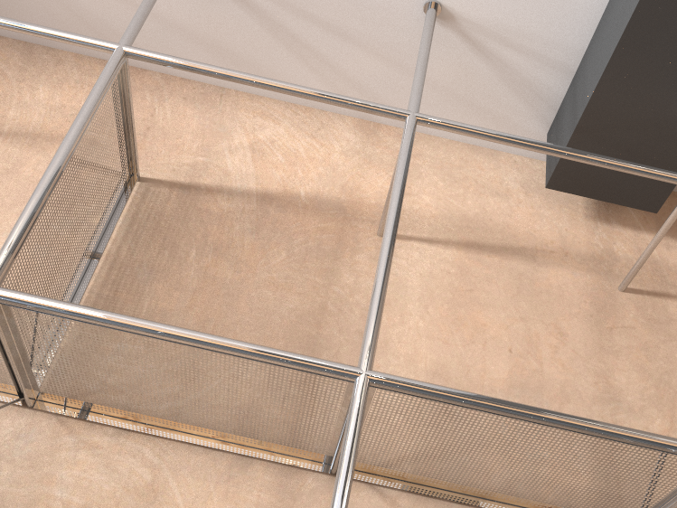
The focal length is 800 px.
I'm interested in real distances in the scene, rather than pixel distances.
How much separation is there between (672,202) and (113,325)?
4.78ft

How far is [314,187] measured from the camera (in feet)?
6.15

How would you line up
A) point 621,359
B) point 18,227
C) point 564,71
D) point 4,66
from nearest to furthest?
point 18,227
point 621,359
point 564,71
point 4,66

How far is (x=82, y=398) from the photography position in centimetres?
142

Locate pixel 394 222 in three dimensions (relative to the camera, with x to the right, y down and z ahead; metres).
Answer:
(0.09, -0.05, 1.35)

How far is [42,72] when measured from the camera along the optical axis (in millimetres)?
1984

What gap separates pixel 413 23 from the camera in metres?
1.78

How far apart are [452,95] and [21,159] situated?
3.29ft

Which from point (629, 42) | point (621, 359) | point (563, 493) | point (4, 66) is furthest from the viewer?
point (4, 66)

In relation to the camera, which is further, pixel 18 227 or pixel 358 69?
pixel 358 69

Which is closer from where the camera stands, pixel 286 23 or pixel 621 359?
pixel 621 359

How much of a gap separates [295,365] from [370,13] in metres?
0.94

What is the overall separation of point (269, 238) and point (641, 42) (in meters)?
0.85

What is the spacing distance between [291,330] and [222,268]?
207 millimetres

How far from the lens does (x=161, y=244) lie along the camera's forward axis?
1.72 m

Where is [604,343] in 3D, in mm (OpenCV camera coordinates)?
(574, 192, 1714)

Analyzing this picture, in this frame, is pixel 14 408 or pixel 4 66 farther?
pixel 4 66

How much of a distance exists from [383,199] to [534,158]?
1.43ft

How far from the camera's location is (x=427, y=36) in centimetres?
166

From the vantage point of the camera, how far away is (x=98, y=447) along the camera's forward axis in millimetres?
1438

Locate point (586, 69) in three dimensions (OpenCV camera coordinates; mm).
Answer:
(534, -399, 1715)

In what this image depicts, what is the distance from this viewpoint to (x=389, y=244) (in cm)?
132

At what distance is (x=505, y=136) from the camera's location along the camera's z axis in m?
1.51
